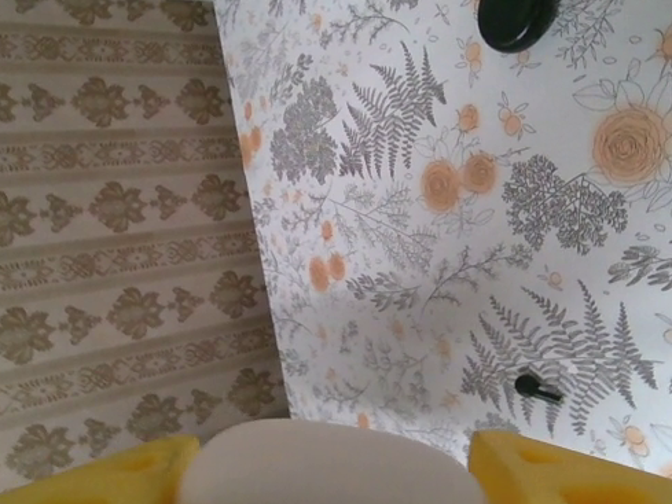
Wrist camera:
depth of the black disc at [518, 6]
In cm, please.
31.2 cm
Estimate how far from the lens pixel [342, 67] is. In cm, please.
49.6 cm
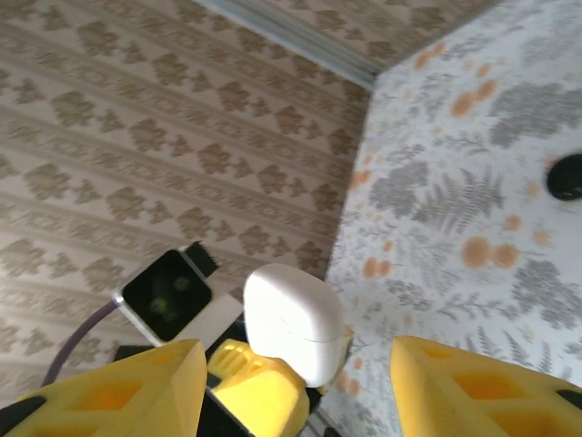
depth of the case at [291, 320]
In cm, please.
13.0 cm
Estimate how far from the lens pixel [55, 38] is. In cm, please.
63.7 cm
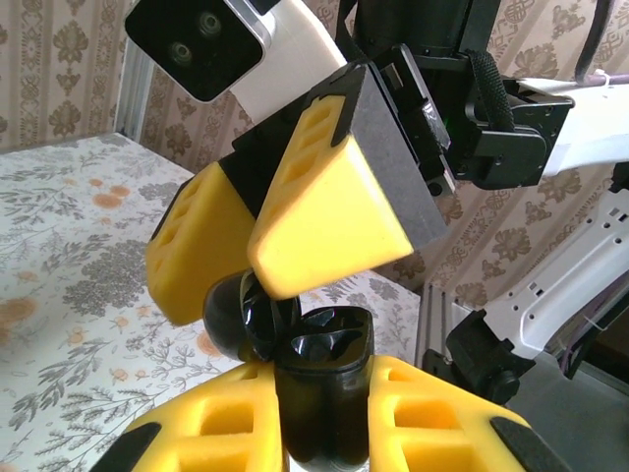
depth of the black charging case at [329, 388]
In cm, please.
7.1 cm
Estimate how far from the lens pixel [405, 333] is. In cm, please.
62.2 cm
